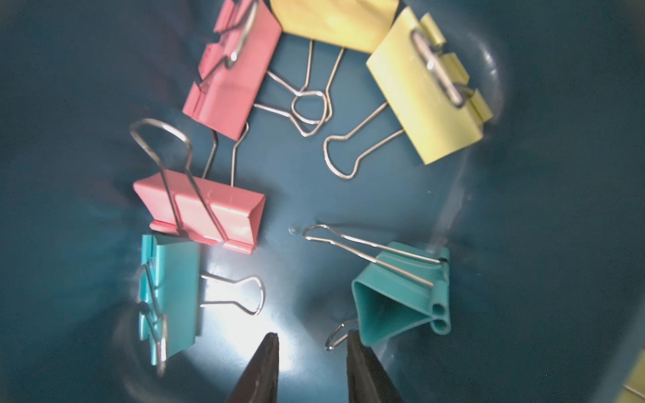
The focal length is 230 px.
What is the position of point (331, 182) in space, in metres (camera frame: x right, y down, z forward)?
(0.009, -0.014, 0.110)

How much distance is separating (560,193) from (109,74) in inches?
5.96

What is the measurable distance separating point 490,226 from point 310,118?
8.7cm

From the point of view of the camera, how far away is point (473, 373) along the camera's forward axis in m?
0.072

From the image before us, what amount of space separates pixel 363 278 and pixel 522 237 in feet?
0.179

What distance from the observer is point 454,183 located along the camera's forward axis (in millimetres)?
106

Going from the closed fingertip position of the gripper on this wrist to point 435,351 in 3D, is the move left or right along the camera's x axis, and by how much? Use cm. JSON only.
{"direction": "right", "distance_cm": 4.7}

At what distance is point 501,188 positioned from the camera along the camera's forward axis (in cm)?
9.1

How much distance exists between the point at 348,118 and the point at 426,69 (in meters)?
0.036

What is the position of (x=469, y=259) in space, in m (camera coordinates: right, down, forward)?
(0.063, 0.017, 0.091)

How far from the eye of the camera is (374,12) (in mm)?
84

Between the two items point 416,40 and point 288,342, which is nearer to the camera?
point 416,40

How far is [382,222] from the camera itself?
0.110m

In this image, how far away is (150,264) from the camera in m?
0.099

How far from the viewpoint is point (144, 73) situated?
8.9cm

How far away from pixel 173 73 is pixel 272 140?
4.9cm

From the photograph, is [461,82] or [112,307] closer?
[461,82]

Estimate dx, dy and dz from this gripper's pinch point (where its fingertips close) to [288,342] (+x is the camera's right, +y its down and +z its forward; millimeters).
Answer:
(-13, 11, 21)

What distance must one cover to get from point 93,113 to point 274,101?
0.067 meters

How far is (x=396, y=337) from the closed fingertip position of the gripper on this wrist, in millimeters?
43

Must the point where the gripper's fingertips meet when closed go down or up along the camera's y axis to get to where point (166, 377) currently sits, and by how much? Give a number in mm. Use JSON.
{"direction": "down", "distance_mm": 30}

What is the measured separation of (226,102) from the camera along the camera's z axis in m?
0.097

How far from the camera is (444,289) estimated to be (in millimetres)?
73

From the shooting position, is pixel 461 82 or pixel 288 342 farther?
pixel 288 342

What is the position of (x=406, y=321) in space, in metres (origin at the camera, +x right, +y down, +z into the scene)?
(0.030, 0.033, 0.073)
